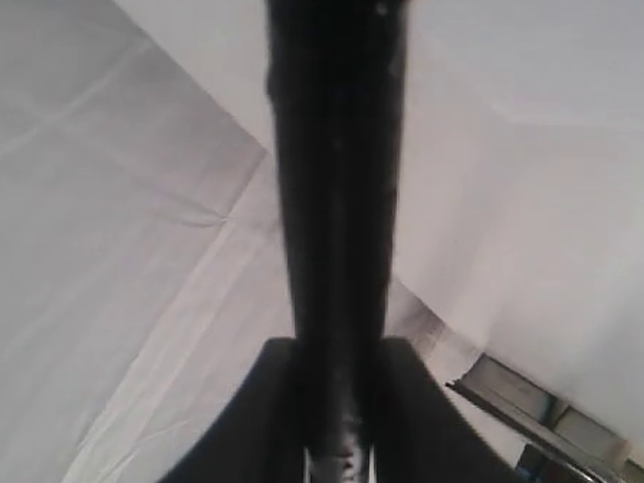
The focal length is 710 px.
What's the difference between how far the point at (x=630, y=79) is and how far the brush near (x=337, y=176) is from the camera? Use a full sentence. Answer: The extra depth of the point at (x=630, y=79) over the brush near (x=337, y=176) is 0.045 m.
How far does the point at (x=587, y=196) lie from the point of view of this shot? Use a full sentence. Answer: Relative to the camera, the point at (x=587, y=196) sits at a depth of 0.205 m.
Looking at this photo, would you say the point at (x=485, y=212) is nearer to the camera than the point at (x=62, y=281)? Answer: yes
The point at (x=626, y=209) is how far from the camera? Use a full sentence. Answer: The distance from the camera to the point at (x=626, y=209) is 0.197 m.
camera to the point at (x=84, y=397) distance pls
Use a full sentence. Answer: The point at (x=84, y=397) lies at roughly 0.574 m from the camera.
